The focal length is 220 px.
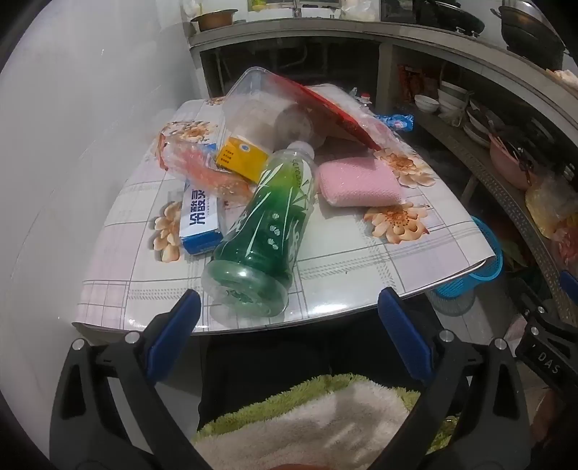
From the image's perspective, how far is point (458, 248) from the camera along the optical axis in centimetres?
21.4

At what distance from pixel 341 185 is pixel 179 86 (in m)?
0.868

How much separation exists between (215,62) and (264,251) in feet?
5.263

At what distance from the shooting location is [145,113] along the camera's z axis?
17.74 inches

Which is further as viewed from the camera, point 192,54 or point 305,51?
point 305,51

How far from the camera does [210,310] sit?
19.5 centimetres

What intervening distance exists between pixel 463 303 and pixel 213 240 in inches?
32.83

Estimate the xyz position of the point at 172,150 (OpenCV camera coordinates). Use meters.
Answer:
(-0.132, -0.089, 0.211)

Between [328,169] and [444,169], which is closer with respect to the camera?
[328,169]

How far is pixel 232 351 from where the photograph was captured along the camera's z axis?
20.7cm

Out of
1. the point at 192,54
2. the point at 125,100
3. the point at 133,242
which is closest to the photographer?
the point at 133,242

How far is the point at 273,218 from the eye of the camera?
0.182 m

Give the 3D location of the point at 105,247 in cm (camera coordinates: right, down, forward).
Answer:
(-26.4, 2.3, 23.5)

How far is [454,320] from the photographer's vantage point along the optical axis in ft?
1.840

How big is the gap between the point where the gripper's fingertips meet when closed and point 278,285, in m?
0.025

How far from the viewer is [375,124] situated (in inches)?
11.59

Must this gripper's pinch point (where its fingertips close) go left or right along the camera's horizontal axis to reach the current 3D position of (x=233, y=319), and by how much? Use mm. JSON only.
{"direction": "left", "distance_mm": 52}

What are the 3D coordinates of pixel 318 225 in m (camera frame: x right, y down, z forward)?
(0.032, -0.007, 0.257)

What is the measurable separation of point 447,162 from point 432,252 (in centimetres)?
116.5

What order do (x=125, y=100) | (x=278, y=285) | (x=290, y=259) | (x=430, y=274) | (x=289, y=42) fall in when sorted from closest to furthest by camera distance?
(x=278, y=285)
(x=290, y=259)
(x=430, y=274)
(x=125, y=100)
(x=289, y=42)

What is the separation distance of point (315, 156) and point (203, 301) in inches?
10.94

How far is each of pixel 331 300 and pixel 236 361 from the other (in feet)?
0.393

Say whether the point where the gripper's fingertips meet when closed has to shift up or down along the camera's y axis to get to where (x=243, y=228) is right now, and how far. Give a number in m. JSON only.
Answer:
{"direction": "up", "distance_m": 0.036}

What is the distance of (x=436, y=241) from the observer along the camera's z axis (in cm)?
22.6

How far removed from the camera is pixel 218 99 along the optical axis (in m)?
0.645

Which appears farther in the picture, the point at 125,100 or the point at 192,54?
the point at 192,54

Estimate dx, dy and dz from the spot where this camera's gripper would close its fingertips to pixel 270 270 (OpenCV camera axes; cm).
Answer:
(-1.3, -0.7, 2.2)
